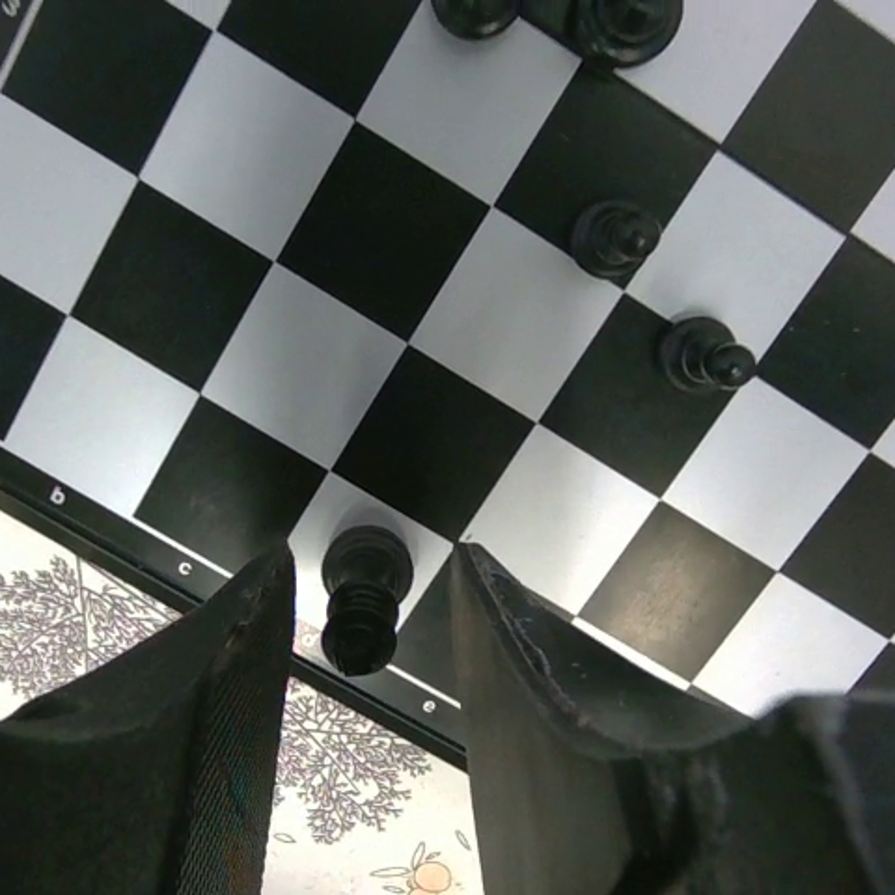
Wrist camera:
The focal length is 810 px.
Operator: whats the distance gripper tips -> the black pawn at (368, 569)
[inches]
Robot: 0.6 inches
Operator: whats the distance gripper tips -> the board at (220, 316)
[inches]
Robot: 2.3 inches
